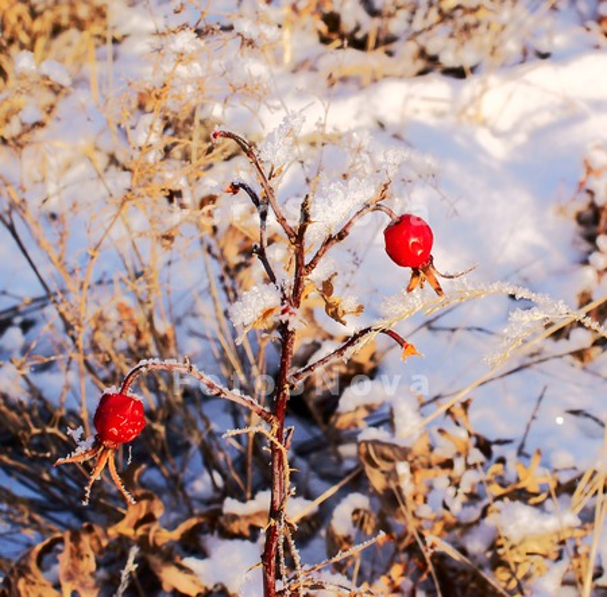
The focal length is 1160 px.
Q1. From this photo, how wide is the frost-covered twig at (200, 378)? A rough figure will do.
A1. Approximately 2 mm.

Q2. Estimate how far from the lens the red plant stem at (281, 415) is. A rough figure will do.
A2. Approximately 312 mm.

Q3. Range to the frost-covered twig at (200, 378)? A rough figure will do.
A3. Approximately 302 mm.

